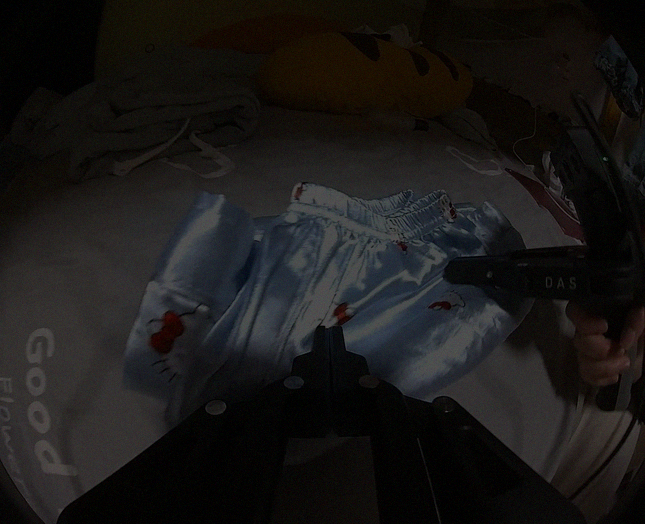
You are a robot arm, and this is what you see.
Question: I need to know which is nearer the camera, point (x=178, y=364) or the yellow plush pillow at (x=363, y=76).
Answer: Point (x=178, y=364).

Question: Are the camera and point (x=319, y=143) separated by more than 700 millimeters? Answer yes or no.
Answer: No.

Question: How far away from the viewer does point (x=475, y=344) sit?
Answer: Approximately 112 millimeters.

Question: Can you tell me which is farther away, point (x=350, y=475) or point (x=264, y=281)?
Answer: Point (x=264, y=281).

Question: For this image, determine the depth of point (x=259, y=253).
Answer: Approximately 132 millimeters.

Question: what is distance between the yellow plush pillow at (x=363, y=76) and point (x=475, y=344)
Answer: Approximately 508 millimeters.

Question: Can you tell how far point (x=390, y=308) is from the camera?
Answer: Approximately 131 millimeters.

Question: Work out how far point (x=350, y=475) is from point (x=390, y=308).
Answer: Approximately 90 millimeters.

